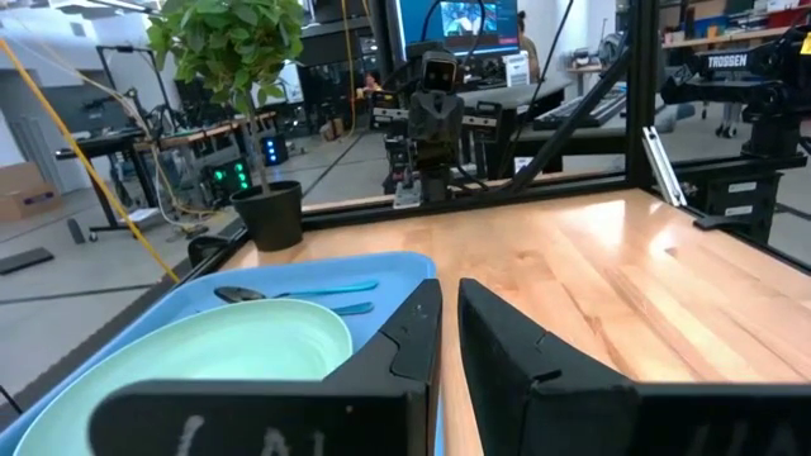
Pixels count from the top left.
1. Is 17 centimetres more than the distance from the fingertips to the plate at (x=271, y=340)?
no
